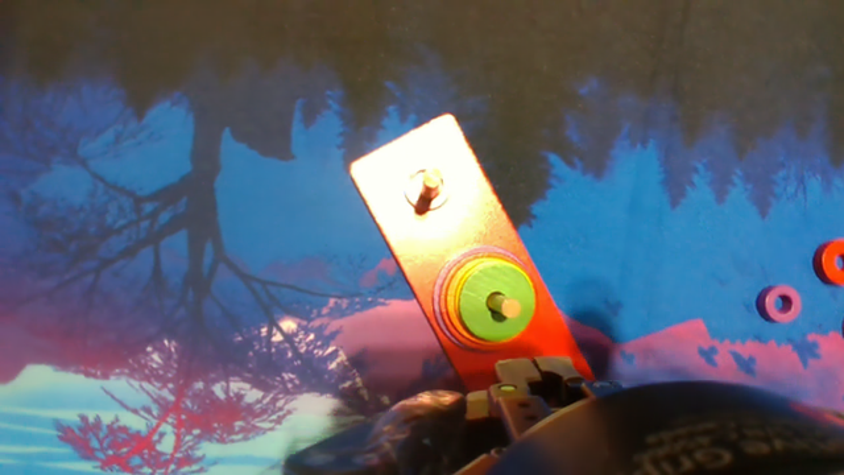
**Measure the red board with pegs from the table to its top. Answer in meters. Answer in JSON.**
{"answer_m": 0.051}

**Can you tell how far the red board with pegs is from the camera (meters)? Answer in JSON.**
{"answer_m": 0.261}

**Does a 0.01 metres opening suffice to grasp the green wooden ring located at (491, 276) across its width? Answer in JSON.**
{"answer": false}

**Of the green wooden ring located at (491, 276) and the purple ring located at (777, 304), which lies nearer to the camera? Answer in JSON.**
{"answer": "green wooden ring"}

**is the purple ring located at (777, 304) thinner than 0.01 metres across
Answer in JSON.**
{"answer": false}

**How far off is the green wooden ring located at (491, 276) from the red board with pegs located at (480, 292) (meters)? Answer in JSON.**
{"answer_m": 0.008}

